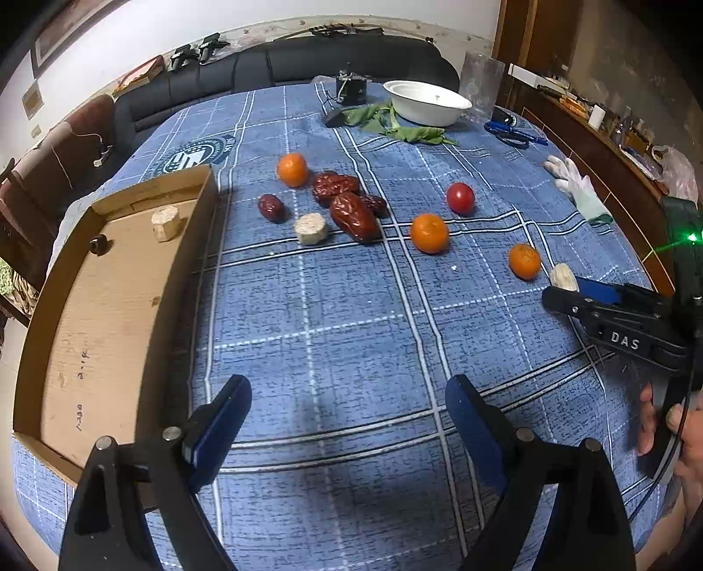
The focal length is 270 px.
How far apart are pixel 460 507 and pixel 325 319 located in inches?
5.86

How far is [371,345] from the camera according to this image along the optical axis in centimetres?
16.9

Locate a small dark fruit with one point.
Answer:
(98, 243)

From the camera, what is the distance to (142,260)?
200 millimetres

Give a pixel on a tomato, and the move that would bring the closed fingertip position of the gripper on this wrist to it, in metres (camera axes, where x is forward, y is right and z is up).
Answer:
(460,198), offset (0.092, 0.106, 0.132)

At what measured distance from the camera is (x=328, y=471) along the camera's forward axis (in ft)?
0.418

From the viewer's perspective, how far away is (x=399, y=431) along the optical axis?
0.141 m

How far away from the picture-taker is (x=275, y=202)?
217mm

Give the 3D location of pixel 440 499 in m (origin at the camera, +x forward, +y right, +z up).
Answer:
(0.117, 0.053, -0.112)

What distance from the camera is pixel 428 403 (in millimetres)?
149

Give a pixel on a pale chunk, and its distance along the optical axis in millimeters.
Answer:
[311,227], 202 millimeters

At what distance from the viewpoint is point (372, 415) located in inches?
5.74

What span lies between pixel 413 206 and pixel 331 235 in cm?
8.6

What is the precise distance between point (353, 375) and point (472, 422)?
0.088 m

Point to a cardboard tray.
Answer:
(110, 316)

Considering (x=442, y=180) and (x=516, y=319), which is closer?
(x=516, y=319)

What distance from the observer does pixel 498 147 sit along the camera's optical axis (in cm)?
32.6

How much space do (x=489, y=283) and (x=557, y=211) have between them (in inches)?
7.39

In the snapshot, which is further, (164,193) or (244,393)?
(164,193)

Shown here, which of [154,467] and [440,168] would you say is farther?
[440,168]

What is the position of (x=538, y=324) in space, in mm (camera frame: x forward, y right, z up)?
(175, 152, -17)
